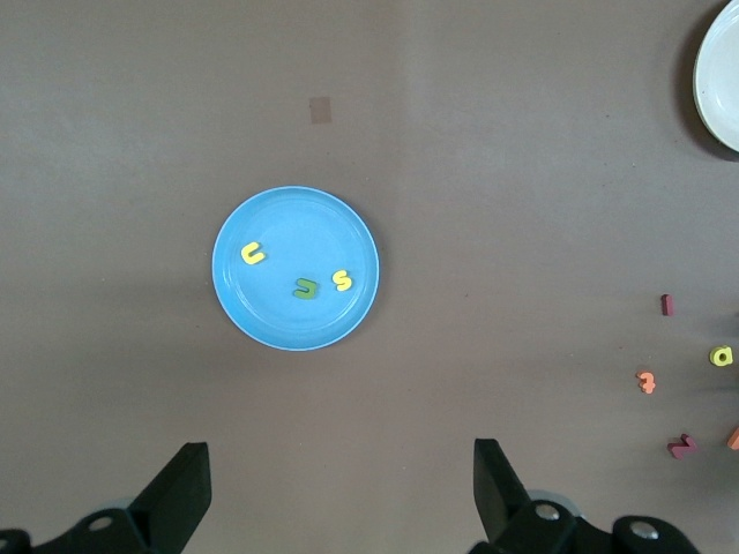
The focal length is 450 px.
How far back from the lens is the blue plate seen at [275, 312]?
Around 559 mm.
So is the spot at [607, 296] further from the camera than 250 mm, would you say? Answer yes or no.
yes
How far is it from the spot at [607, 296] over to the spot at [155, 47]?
Around 627 mm.
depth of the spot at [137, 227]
Looks like 543 mm.
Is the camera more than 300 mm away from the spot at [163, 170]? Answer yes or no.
yes
